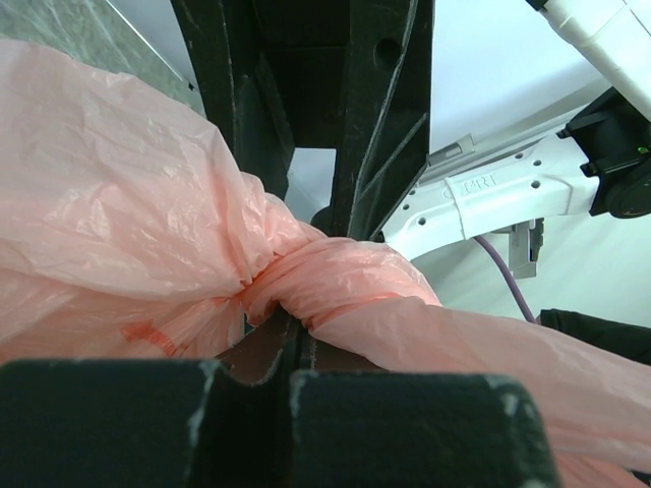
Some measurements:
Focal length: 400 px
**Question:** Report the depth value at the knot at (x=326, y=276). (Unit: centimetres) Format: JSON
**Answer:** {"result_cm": 10.2}

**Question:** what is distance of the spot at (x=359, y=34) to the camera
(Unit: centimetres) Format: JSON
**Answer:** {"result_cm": 11.2}

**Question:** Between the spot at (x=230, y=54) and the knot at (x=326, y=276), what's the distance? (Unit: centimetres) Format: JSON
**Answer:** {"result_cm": 7.7}

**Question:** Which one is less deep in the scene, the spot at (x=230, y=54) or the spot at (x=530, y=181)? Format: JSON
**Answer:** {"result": "spot at (x=230, y=54)"}

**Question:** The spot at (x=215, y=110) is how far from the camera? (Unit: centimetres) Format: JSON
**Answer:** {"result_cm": 13.1}

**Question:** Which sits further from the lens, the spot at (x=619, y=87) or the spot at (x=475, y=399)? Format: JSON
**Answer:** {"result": "spot at (x=619, y=87)"}

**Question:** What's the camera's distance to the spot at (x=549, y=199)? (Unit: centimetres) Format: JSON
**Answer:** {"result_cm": 34.6}

